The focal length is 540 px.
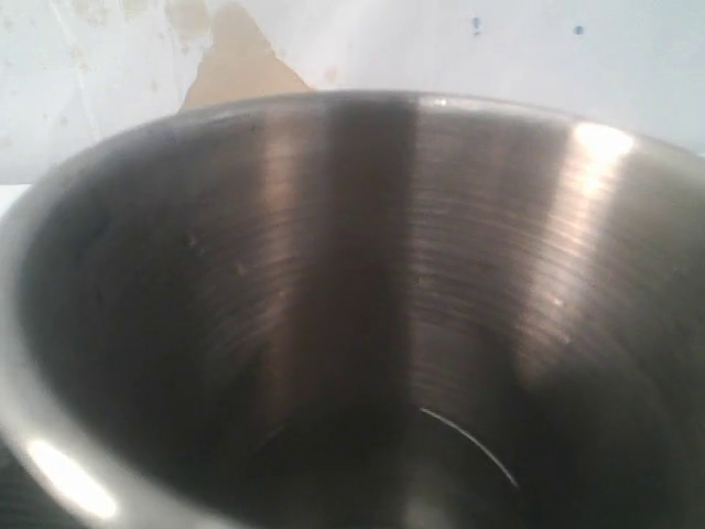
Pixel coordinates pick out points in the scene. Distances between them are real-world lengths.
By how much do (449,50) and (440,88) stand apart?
0.082 feet

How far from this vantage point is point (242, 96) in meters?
0.34

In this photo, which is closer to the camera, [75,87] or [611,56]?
[75,87]

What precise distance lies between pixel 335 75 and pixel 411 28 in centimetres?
5.6

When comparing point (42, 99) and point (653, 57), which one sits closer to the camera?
point (42, 99)

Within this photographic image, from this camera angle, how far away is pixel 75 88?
322 millimetres

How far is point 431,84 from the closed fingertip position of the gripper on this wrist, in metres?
0.28

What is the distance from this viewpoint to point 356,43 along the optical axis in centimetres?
34.1

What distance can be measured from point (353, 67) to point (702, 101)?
268 millimetres

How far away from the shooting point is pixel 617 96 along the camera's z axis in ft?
1.29

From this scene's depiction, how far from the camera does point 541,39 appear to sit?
1.190 feet

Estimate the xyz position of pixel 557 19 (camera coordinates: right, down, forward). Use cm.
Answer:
(13.5, -14.5, 35.8)

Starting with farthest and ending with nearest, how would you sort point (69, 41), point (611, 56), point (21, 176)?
point (611, 56)
point (21, 176)
point (69, 41)

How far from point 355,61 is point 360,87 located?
0.056 ft

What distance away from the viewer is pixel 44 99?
0.32 metres

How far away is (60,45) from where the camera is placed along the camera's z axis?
30.9 cm

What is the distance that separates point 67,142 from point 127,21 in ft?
0.28

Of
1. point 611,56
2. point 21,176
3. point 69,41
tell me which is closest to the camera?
point 69,41

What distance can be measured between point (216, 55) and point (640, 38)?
0.933 ft

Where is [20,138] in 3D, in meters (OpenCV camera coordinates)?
(-0.199, -0.061, 0.330)

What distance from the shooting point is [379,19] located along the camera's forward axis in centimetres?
33.6

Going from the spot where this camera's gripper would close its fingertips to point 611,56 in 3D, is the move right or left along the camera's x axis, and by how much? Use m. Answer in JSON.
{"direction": "right", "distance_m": 0.178}

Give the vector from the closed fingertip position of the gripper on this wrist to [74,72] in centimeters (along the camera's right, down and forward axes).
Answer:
(-16.2, -12.9, 19.8)

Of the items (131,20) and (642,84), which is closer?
(131,20)

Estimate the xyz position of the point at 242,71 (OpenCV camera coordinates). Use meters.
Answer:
(-0.067, -0.104, 0.335)

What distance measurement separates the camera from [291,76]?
1.124 feet
